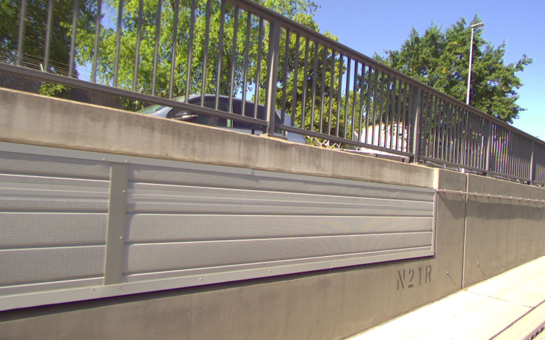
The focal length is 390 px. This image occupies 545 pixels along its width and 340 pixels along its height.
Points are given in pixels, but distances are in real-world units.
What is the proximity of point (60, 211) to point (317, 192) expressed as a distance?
6.56ft

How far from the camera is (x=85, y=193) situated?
2.00 metres

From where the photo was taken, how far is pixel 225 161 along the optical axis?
2727 mm

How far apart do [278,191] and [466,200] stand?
3.51 metres

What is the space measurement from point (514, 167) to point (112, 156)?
757cm

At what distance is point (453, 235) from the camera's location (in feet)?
16.9

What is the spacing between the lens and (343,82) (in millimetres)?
3946

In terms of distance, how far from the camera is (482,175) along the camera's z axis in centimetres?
580

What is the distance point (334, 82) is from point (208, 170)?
1.78 meters

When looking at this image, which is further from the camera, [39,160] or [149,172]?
[149,172]

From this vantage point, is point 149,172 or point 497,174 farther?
point 497,174

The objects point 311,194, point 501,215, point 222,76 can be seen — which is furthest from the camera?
point 501,215

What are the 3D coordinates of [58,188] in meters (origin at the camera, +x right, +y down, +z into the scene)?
(-1.07, 0.09, 1.90)

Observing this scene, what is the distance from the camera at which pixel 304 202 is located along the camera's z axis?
127 inches

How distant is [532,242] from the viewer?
25.2 feet

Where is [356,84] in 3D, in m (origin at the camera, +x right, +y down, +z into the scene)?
(0.85, -0.84, 4.07)

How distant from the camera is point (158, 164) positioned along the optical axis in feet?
7.57

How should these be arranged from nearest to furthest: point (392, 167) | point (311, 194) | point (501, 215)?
point (311, 194)
point (392, 167)
point (501, 215)

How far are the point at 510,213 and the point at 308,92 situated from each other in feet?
16.0

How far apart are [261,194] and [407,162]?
264cm

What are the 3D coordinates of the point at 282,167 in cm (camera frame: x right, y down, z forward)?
(7, -2, 311)

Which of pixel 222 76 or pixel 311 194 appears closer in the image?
pixel 222 76

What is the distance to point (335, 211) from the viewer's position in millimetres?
3478
